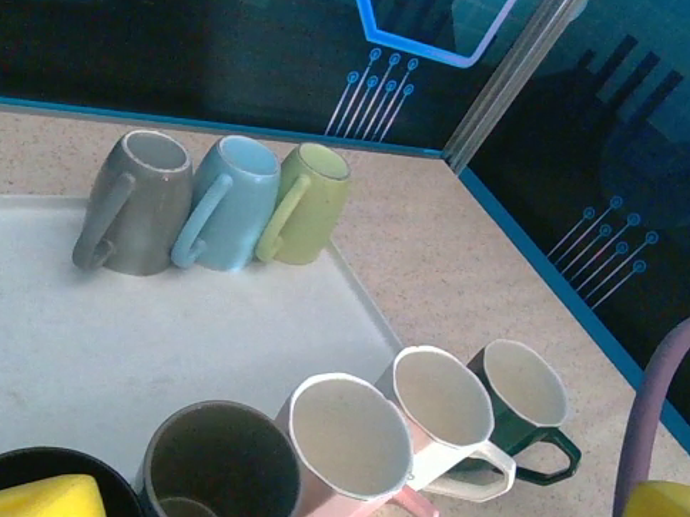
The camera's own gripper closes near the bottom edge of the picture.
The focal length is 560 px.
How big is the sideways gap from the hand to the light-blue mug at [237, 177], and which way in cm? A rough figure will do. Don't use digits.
left: eleven centimetres
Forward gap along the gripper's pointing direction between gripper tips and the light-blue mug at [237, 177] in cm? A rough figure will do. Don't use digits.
thirty-nine centimetres
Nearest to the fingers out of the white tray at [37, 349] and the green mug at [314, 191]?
the white tray
